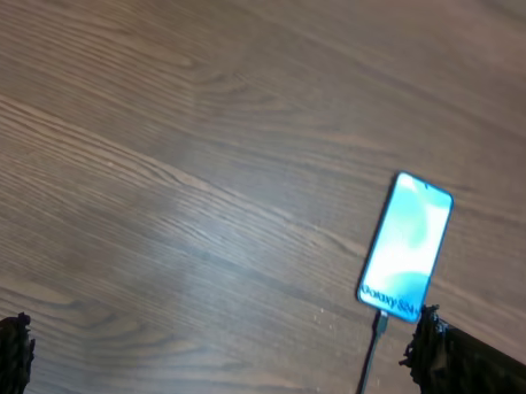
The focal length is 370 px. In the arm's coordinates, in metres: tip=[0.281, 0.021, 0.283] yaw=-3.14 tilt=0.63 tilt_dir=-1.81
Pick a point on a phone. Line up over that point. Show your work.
Phone: at (412, 224)
Where the gripper would land: (160, 283)
Offset right in the picture ≈ 0.282 m
Offset up in the picture ≈ 0.067 m
Picture right, in the arm's axes = (cos(yaw), sin(yaw)) = (cos(-3.14), sin(-3.14)) = (-1.000, -0.002)
Picture up, in the arm's axes = (-sin(yaw), cos(yaw)) = (0.002, -1.000)
Move = offset right * picture right + offset up * picture up = 0.282 * (-1.000, -0.002) + 0.067 * (0.002, -1.000) = (-0.282, -0.068) m
Goal = tip + move = (0.281, 0.021) + (-0.282, -0.068) = (-0.001, -0.047) m
Length of the move = sqrt((-0.282)^2 + (-0.068)^2) = 0.290 m
Lined up before moving (within 0.02 m)? 0.290 >= 0.02, so no
